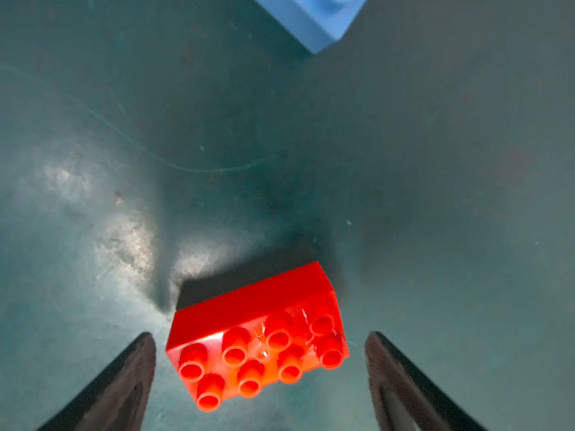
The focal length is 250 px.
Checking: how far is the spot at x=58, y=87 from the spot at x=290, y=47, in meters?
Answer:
~0.071 m
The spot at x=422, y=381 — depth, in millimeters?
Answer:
~81 mm
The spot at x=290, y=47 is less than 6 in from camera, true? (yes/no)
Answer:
yes
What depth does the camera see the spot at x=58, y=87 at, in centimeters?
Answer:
~6.7 cm
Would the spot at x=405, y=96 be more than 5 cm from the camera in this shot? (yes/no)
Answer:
yes
